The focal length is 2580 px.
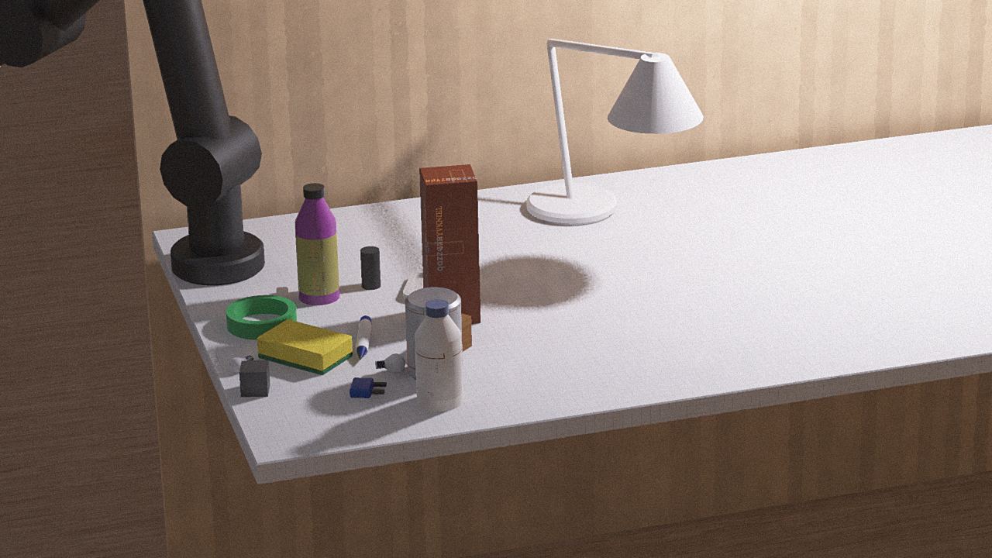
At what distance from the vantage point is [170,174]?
368.8 centimetres

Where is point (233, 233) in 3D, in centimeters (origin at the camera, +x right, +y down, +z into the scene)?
(-37.9, -6.6, 373.5)

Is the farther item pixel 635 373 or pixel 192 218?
pixel 192 218

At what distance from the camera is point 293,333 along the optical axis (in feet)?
11.482

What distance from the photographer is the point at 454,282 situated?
3.560 metres

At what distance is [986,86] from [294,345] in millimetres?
1407

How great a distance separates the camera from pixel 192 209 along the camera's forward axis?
146.45 inches

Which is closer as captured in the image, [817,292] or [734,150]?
[817,292]

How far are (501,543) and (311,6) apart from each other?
1.014m

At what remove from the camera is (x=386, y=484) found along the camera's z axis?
4.238 meters

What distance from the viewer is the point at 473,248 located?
3.544m

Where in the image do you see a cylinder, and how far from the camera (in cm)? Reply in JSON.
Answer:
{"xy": [370, 267], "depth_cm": 368.8}

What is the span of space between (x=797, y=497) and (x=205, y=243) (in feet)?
4.197

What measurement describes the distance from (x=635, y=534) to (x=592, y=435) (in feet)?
0.674

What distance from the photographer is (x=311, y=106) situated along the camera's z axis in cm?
394.4

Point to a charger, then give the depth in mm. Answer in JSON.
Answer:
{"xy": [365, 387], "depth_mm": 3383}

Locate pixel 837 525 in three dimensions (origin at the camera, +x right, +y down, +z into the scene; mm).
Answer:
(582, 421, 4406)

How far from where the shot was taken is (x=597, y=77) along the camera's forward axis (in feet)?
13.324

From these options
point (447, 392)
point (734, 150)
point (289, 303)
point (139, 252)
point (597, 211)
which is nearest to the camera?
point (447, 392)
